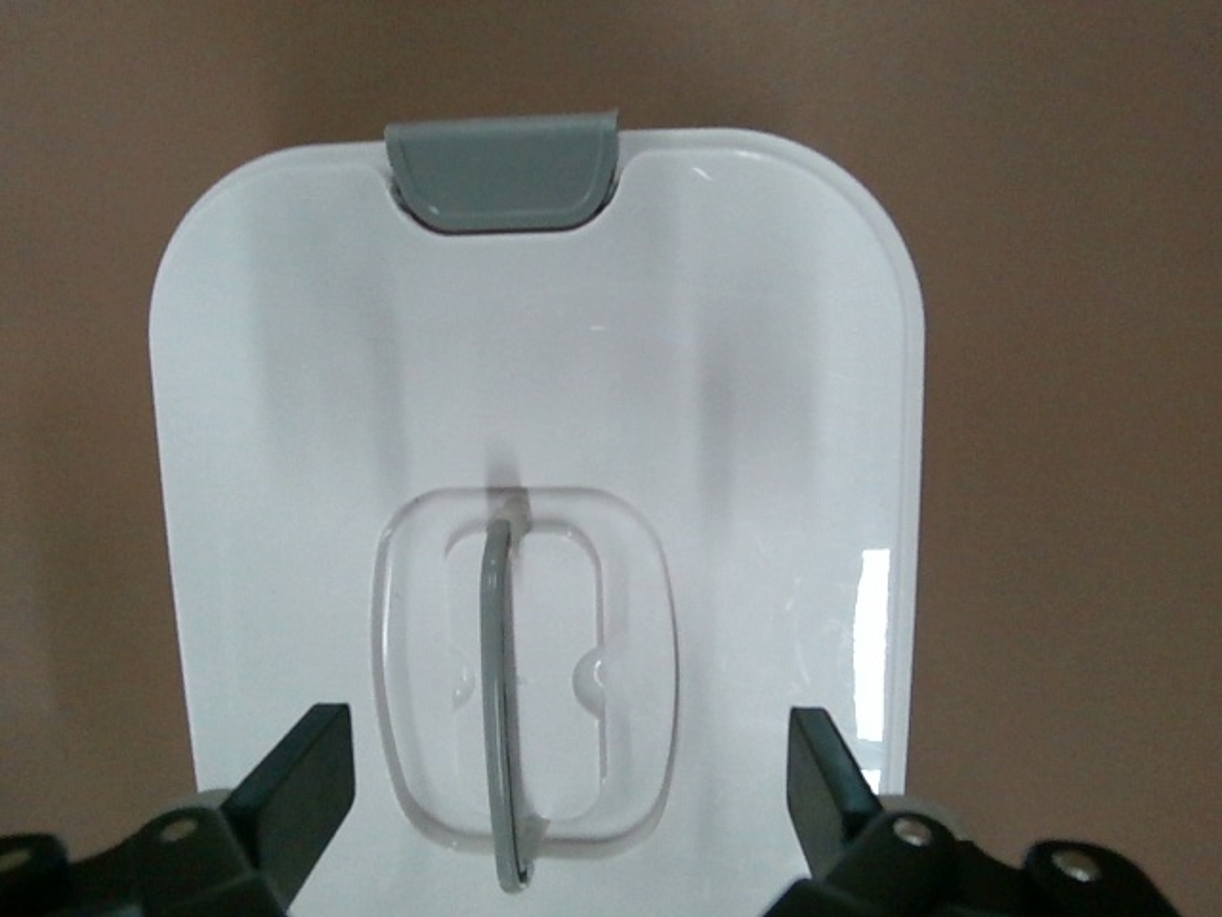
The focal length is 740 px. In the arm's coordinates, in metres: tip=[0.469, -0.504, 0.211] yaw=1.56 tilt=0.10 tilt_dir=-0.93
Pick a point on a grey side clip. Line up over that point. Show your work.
Grey side clip: at (489, 172)
Spot straight below the gripper: (600, 638)
Error right in the picture ≈ -0.025 m
Error up in the picture ≈ 0.135 m
Picture right, in the arm's axes = (cos(yaw), sin(yaw)) = (cos(1.56), sin(1.56)) = (0.011, 1.000)
Picture up, in the arm's axes = (-sin(yaw), cos(yaw)) = (-1.000, 0.011)
Move = error right * picture right + error up * picture up = -0.025 * (0.011, 1.000) + 0.135 * (-1.000, 0.011) = (-0.135, -0.024) m
Target = tip + move = (0.469, -0.504) + (-0.135, -0.024) = (0.334, -0.528) m
Distance to move = sqrt((-0.135)^2 + (-0.024)^2) = 0.137 m
Lined up to begin with (within 0.02 m)? 0.137 >= 0.02, so no
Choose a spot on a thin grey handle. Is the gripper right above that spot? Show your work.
Thin grey handle: at (516, 826)
Spot straight below the gripper: (600, 638)
Error right in the picture ≈ -0.030 m
Error up in the picture ≈ -0.065 m
Picture right, in the arm's axes = (cos(yaw), sin(yaw)) = (cos(1.56), sin(1.56)) = (0.011, 1.000)
Picture up, in the arm's axes = (-sin(yaw), cos(yaw)) = (-1.000, 0.011)
Move = error right * picture right + error up * picture up = -0.030 * (0.011, 1.000) + (-0.065) * (-1.000, 0.011) = (0.065, -0.031) m
Target = tip + move = (0.469, -0.504) + (0.065, -0.031) = (0.534, -0.535) m
Distance to move = sqrt(0.065^2 + (-0.031)^2) = 0.072 m
Lined up (within 0.02 m)? 0.072 >= 0.02, so no
